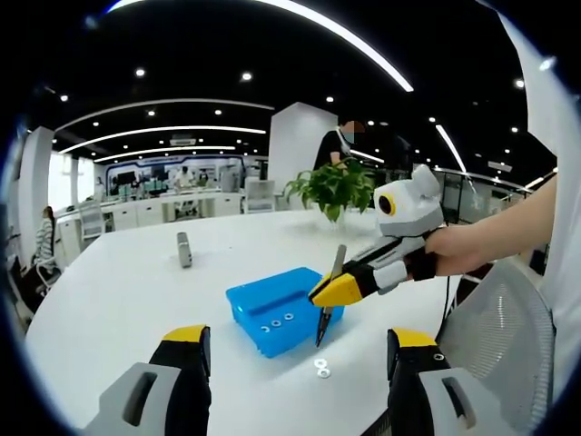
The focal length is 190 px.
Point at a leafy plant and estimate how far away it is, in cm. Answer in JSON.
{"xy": [331, 186], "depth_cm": 70.6}
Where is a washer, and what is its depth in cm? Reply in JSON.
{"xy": [323, 372], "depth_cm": 19.5}
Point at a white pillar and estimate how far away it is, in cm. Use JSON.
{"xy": [300, 127], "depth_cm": 285.4}
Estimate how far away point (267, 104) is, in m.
3.180
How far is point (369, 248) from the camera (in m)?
0.236
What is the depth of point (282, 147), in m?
3.276
